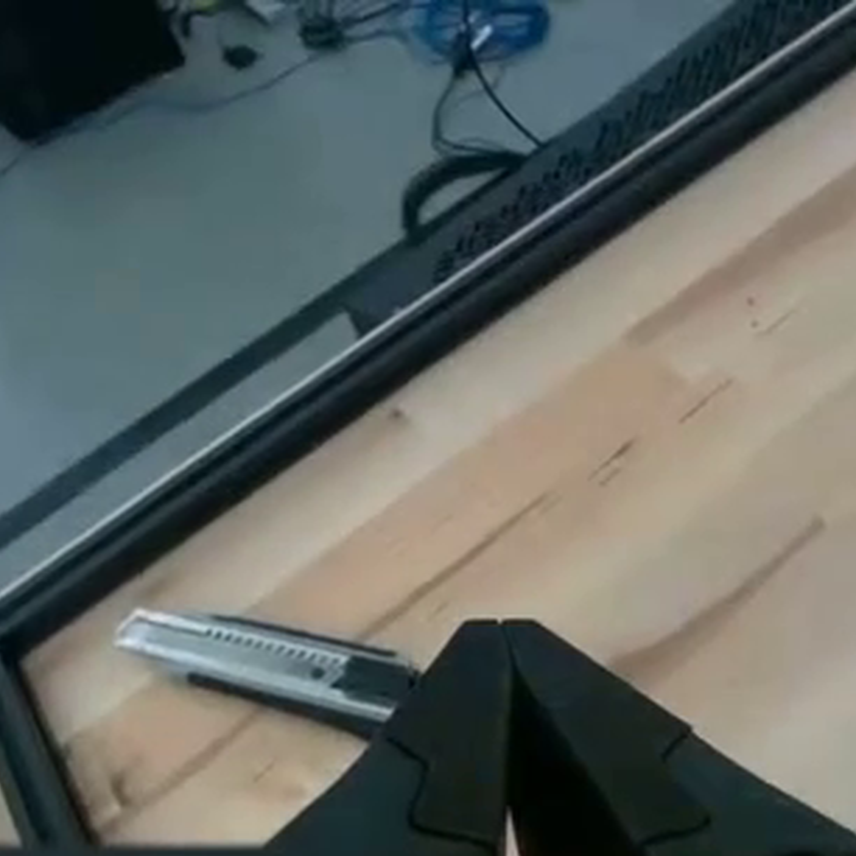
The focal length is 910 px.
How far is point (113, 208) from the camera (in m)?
2.076
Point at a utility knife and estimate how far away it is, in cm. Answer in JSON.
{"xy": [261, 653], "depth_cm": 36.8}
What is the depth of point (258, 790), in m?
0.353
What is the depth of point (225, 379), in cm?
168.5
